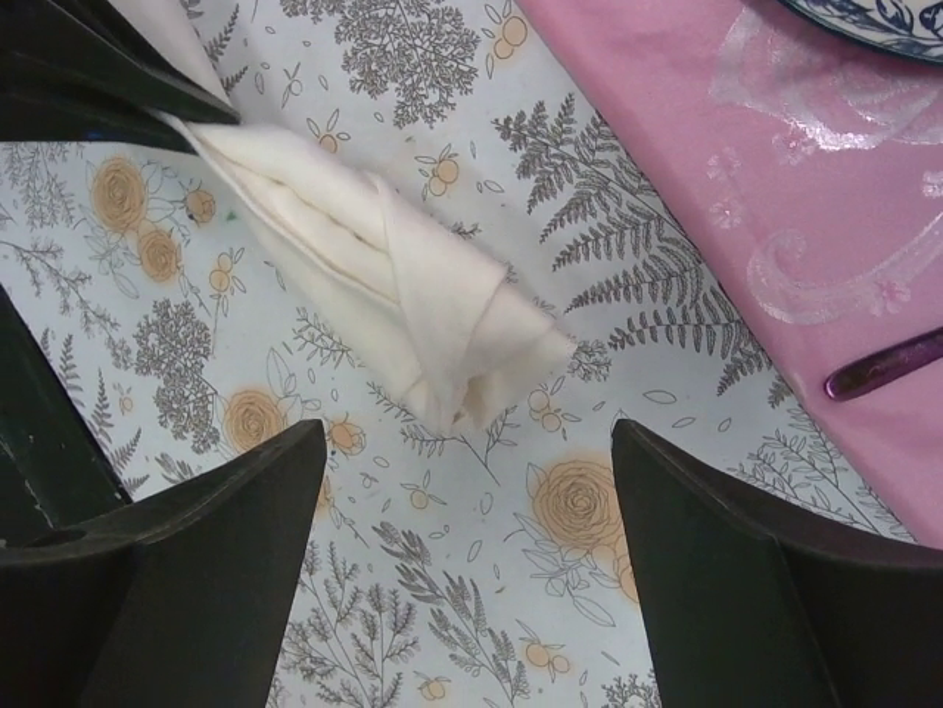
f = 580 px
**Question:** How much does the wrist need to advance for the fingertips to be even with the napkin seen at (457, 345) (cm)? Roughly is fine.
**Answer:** Close to 4 cm.

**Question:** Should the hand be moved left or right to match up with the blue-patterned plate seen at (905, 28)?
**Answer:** Looks like right.

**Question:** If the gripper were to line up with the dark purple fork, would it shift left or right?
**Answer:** Easy: right.

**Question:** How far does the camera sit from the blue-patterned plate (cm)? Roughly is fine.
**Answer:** Around 17 cm.

